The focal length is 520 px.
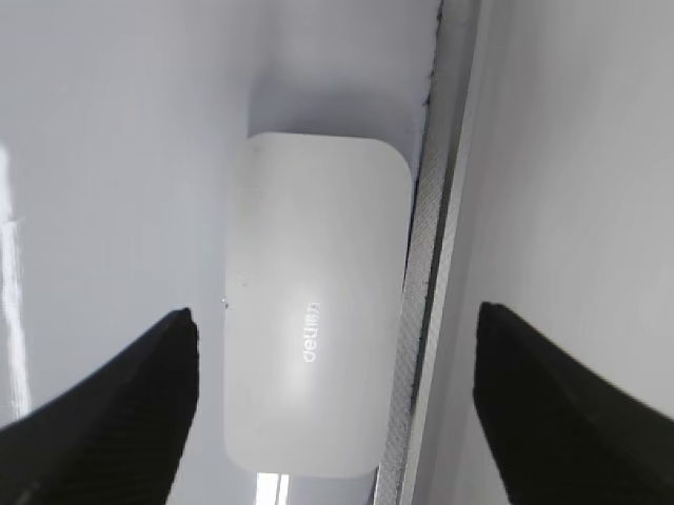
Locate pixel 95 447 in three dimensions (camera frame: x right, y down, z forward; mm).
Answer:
(-33, 29, 71)

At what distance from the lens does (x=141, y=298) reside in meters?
0.212

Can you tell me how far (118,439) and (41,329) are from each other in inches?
6.52

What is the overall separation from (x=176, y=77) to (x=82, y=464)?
0.151 meters

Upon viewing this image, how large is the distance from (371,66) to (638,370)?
0.549 ft

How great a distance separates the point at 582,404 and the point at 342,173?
0.410 feet

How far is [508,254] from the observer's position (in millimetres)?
206

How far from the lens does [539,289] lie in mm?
210

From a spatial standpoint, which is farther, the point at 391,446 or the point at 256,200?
the point at 391,446

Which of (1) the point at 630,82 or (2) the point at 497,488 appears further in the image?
(2) the point at 497,488

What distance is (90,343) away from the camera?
0.716 feet

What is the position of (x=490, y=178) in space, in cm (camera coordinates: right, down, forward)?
(5.8, -2.1, 19.8)

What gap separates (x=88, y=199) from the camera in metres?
0.201

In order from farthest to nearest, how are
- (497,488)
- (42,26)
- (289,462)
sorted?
(497,488) → (289,462) → (42,26)

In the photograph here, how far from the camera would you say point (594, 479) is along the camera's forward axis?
7.1 cm

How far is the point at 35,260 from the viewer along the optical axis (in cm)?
20.9

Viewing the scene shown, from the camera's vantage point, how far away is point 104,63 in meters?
0.188
